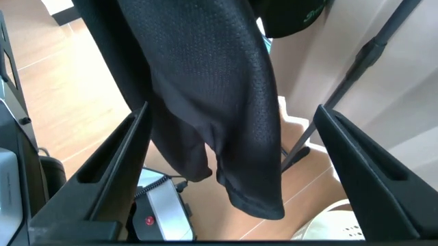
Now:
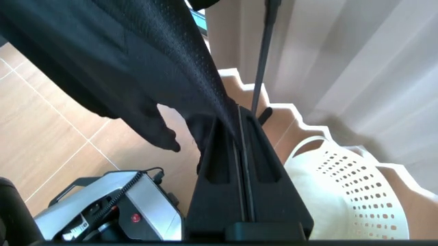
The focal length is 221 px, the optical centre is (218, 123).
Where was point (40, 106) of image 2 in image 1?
[91, 82]
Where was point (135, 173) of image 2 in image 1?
[161, 175]
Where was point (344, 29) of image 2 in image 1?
[423, 97]
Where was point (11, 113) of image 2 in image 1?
[65, 81]
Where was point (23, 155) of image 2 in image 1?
[64, 123]
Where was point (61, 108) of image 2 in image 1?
[109, 89]
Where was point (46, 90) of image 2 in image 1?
[100, 68]
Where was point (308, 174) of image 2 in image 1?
[332, 230]
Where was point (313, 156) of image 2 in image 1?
[344, 215]
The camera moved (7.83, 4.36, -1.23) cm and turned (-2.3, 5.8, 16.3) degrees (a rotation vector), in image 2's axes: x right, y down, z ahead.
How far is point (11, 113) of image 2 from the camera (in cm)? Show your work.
In image 1: (65, 81)
Lens distortion: too large to triangulate
Depth ≈ 127.0 cm
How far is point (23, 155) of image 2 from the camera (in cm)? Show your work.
In image 1: (64, 123)
Lens distortion: too large to triangulate
Depth ≈ 115.8 cm
